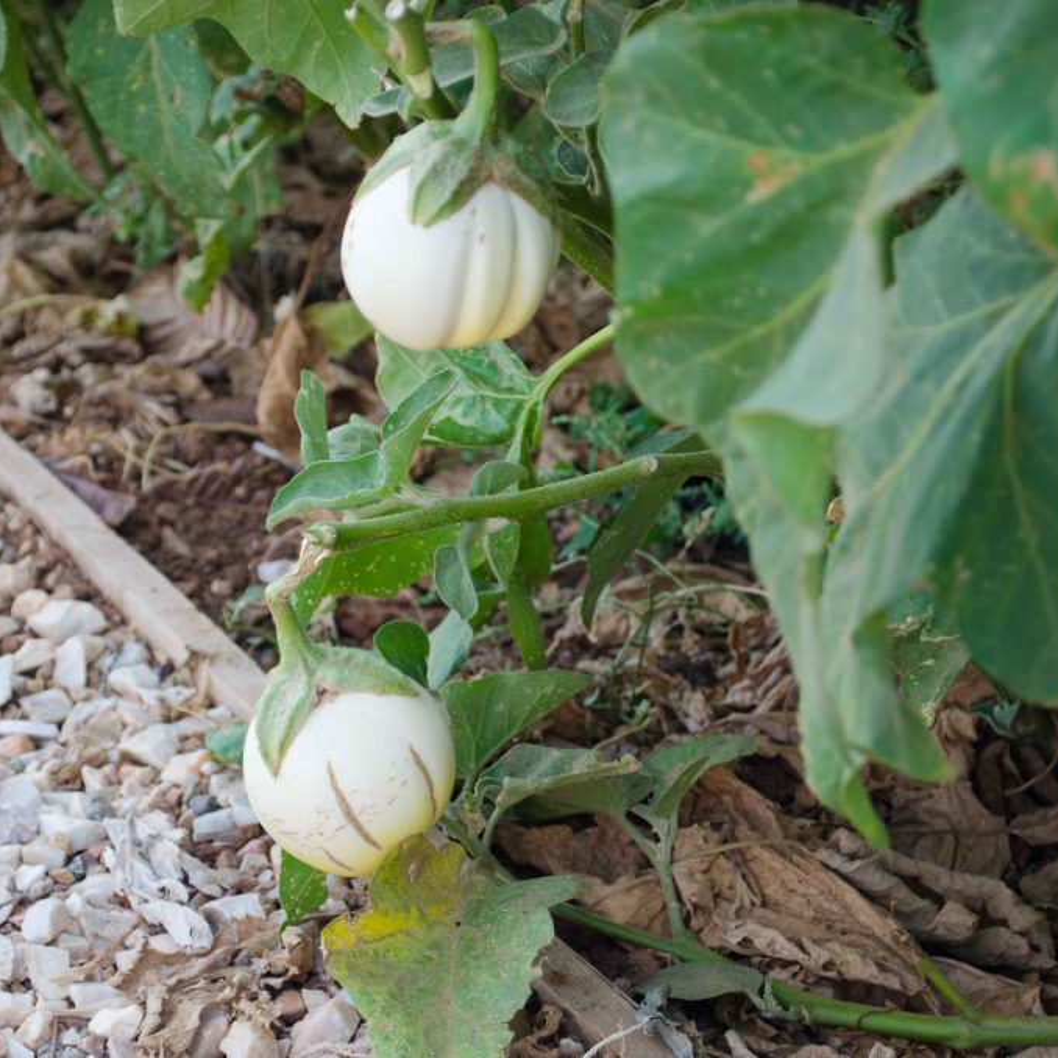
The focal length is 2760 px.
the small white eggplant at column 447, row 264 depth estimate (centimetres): 78.7
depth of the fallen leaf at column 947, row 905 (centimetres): 100.8
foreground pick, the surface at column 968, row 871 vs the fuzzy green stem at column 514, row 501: fuzzy green stem at column 514, row 501
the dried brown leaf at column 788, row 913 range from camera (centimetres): 100.3
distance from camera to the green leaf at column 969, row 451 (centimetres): 69.1
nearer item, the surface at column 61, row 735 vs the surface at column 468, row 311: surface at column 468, row 311
